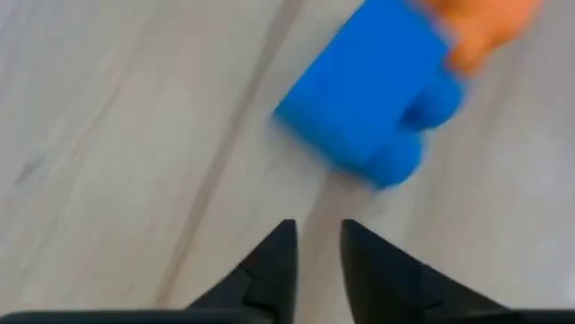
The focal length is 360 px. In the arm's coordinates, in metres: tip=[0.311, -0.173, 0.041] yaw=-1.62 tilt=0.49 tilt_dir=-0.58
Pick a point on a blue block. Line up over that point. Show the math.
Blue block: pixel (368, 90)
Going straight down, the gripper lands at: (275, 219)
Gap right in the picture ≈ 0.028 m
Gap up in the picture ≈ 0.049 m
Picture right, in the arm's axes = (cos(yaw), sin(yaw)) = (cos(-1.62), sin(-1.62)) = (-0.049, -0.999)
Picture up, in the arm's axes = (-sin(yaw), cos(yaw)) = (0.999, -0.049)
Move = gap right · picture right + gap up · picture up = 0.028 · (-0.049, -0.999) + 0.049 · (0.999, -0.049) = (0.048, -0.030) m
Goal = tip + move = (0.311, -0.173) + (0.048, -0.030) = (0.359, -0.203) m
Distance to move = √(0.048² + (-0.030)²) = 0.057 m
Lined up already (within 0.02 m)? 0.057 ≥ 0.02, so no
